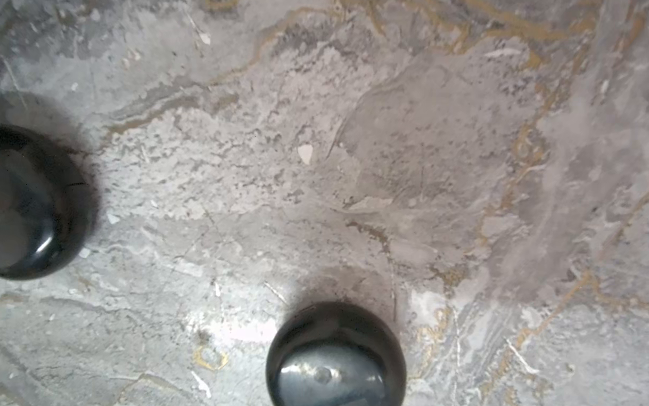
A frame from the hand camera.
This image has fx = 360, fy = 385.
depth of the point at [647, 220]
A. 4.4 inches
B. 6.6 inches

A

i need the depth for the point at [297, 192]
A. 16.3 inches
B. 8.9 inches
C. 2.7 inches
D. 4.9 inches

D

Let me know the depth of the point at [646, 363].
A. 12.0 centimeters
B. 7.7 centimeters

A

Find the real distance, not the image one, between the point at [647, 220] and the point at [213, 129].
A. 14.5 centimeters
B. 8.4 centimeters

A

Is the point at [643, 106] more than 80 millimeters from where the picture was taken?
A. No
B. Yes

B

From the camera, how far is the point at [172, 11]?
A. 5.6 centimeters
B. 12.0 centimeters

B

